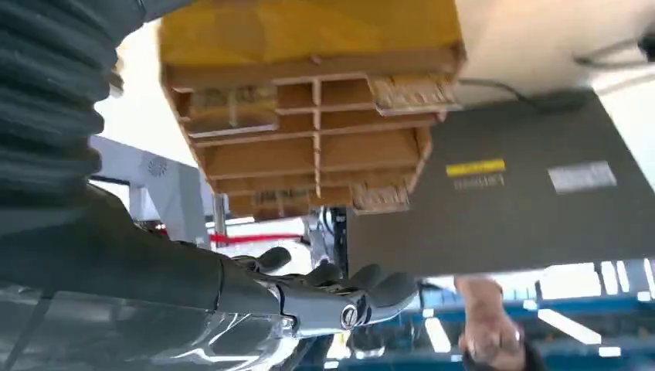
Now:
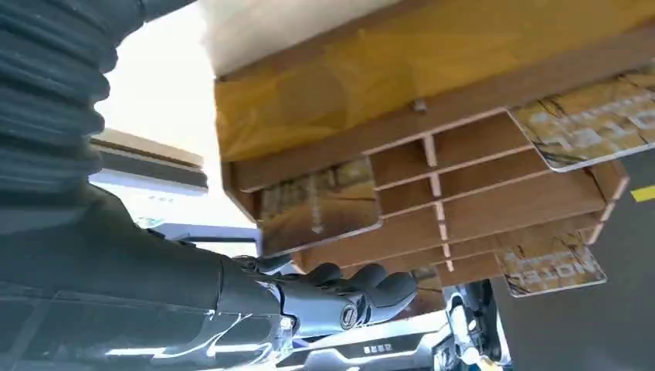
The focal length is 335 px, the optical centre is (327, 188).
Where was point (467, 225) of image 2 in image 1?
[334, 158]
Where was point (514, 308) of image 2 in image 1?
[358, 235]
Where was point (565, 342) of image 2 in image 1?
[384, 258]
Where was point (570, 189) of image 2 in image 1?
[402, 147]
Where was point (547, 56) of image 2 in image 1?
[394, 48]
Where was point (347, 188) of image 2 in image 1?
[258, 102]
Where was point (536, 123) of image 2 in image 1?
[378, 85]
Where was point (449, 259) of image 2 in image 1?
[318, 184]
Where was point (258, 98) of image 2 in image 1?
[198, 21]
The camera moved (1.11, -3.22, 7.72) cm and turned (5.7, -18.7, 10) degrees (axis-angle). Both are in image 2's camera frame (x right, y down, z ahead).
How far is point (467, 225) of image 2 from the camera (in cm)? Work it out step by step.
Same point in image 1: (334, 158)
Lens distortion: small
With the camera's turn undone = (334, 158) rotated by (-5.7, 18.7, -10) degrees = (445, 180)
Disparity in y = 180 − 225 = -45 px
Pixels from centre = 180 − 188 = -8 px
Depth = (focal length × move down − pixels from centre × move ahead) / disparity = (335 × (-3.22) − (-8) × 7.72) / (-45) = (-1078.7 − (-61.76)) / (-45) = -1016.94 / (-45) = 22.6 cm
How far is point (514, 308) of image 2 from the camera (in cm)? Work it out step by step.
Same point in image 1: (358, 235)
Lens distortion: small
With the camera's turn undone = (358, 235) rotated by (-5.7, 18.7, -10) degrees = (490, 259)
Disparity in y = 259 − 308 = -49 px
Pixels from centre = 259 − 188 = 71 px
Depth = (focal length × move down − pixels from centre × move ahead) / disparity = (335 × (-3.22) − 71 × 7.72) / (-49) = (-1078.7 − 548.12) / (-49) = -1626.82 / (-49) = 33.2 cm
